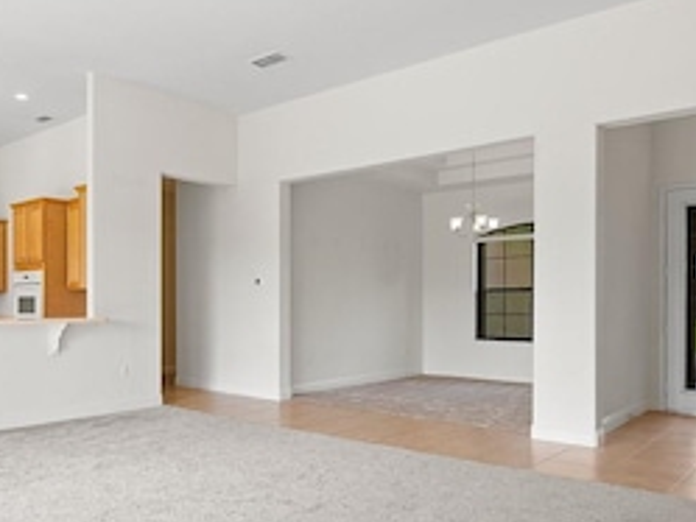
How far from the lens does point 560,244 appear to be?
5421 mm

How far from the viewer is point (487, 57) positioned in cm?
586

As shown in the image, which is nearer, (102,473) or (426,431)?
(102,473)

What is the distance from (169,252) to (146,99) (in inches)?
93.9

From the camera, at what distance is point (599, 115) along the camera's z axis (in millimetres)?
5195

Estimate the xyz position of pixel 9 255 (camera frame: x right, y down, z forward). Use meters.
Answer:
(-4.44, -0.06, 8.56)

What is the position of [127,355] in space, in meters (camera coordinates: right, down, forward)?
(-2.21, 0.95, 6.53)

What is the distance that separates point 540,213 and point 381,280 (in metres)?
4.08

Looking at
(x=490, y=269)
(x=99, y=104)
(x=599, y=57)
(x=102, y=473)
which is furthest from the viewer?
(x=490, y=269)

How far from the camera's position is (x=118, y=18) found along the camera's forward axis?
504 cm

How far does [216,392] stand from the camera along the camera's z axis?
7803 millimetres

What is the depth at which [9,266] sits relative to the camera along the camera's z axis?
28.4 ft

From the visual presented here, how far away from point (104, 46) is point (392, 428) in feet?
13.1

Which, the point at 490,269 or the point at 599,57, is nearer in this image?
the point at 599,57

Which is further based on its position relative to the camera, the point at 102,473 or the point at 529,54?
the point at 529,54

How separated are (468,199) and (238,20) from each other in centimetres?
526

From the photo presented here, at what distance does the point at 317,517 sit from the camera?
328cm

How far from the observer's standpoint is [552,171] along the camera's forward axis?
17.9 ft

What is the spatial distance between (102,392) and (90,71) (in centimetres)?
300

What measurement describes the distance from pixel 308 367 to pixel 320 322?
0.58 m

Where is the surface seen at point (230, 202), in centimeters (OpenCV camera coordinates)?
(-139, -65, 780)

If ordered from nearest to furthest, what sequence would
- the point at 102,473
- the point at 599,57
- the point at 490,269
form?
1. the point at 102,473
2. the point at 599,57
3. the point at 490,269

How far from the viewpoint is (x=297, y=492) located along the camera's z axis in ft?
12.1
